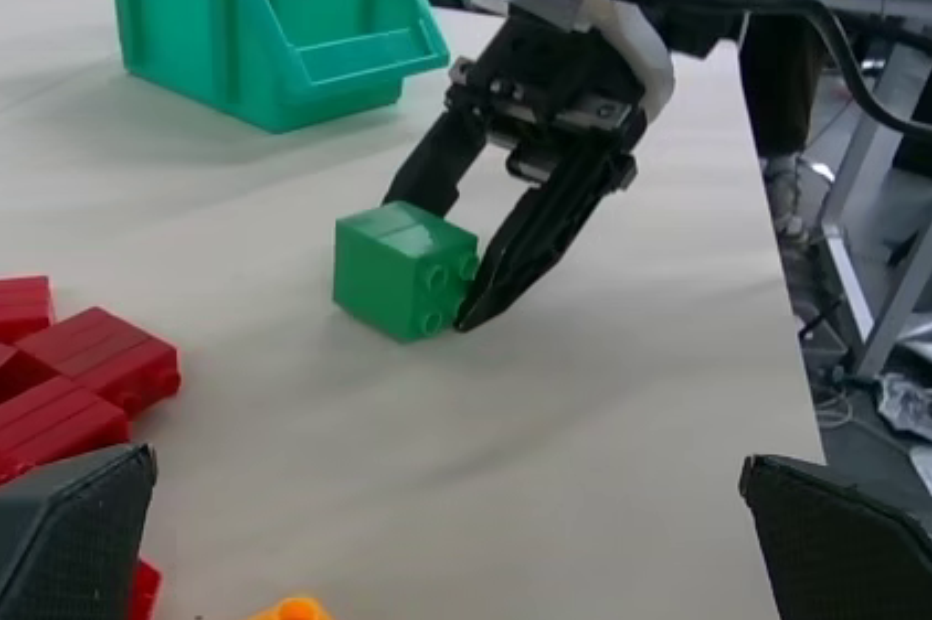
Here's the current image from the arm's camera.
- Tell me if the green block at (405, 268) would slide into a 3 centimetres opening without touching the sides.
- No.
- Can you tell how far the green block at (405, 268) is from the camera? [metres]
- 0.278 metres.
